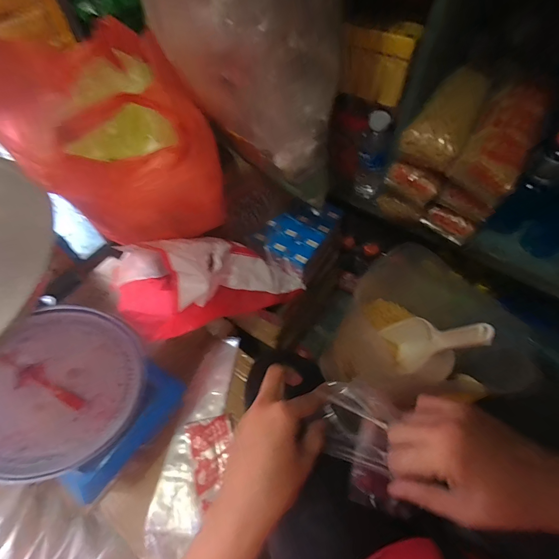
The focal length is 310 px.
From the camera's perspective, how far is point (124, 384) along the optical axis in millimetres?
459

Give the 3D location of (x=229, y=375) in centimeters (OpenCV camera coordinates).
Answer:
(-10.2, 19.6, 64.2)

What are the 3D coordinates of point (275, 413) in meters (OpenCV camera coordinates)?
(-0.003, 0.110, 0.258)

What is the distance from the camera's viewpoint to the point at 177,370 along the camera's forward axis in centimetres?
62.0

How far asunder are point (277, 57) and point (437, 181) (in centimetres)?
32.3

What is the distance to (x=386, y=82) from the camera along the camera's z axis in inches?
19.34

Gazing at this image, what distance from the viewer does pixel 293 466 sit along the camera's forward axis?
24.2cm

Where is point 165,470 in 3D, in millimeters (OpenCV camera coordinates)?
(-200, 336, 552)

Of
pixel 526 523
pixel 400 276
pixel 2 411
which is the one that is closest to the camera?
pixel 526 523

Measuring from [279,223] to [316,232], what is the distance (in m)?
0.083

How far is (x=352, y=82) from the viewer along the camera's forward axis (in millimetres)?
524

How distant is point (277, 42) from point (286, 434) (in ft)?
1.202

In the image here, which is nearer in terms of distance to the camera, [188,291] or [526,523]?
[526,523]

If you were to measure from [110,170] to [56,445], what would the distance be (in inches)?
14.15

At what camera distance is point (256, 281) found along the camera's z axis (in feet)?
1.788

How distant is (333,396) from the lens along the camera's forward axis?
0.994 ft

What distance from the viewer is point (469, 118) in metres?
0.483

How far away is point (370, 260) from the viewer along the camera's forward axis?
852 mm

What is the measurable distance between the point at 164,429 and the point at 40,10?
0.680 meters

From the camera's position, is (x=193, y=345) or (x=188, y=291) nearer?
(x=188, y=291)

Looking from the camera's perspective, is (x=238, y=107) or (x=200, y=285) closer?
(x=238, y=107)

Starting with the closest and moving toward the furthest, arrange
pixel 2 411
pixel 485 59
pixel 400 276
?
pixel 2 411 → pixel 485 59 → pixel 400 276

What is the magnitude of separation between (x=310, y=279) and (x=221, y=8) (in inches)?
20.82
